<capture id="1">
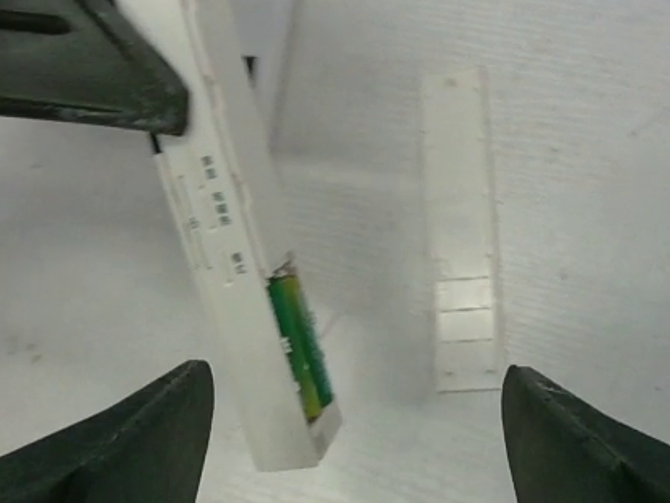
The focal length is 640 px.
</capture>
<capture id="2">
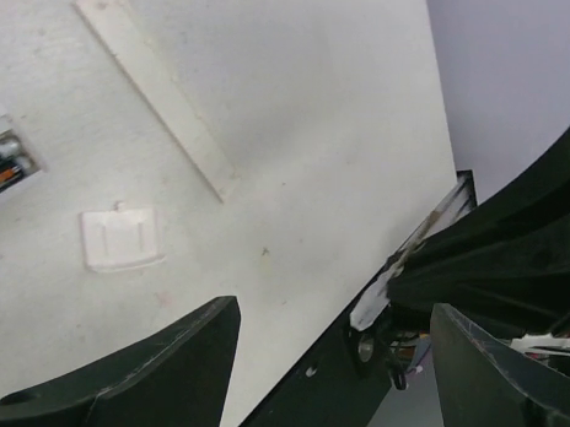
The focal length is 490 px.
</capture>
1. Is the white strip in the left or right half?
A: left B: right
A: left
